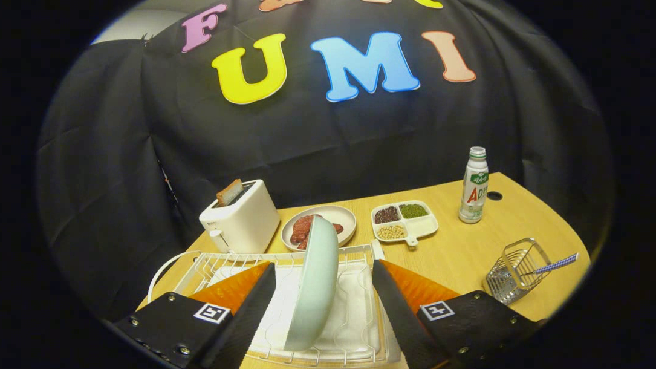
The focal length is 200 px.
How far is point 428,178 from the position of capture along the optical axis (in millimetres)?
727

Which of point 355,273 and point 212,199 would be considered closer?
point 355,273

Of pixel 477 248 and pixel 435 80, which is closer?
pixel 477 248

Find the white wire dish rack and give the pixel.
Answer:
[352, 348]

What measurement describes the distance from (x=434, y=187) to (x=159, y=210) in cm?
118.0

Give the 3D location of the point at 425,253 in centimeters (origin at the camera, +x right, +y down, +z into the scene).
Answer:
(20.5, 16.4, 35.5)

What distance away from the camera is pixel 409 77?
0.587m

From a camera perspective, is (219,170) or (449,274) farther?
(219,170)

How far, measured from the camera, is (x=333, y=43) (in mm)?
551

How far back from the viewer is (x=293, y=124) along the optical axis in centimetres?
68.1

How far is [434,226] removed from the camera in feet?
1.326

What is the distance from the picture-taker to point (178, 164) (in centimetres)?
73.4

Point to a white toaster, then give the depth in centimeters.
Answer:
[240,218], 39.2 centimeters

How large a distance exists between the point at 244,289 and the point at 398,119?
72.5cm

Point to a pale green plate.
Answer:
(314, 281)

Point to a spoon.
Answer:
(558, 263)

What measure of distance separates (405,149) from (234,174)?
0.686 metres

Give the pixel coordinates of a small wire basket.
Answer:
[516,271]

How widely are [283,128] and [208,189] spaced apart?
46.7 cm

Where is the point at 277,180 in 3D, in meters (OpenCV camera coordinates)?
(-0.197, -0.018, 0.762)

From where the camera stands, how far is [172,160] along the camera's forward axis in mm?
725

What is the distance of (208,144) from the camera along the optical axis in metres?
0.707

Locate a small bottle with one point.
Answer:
[474, 187]
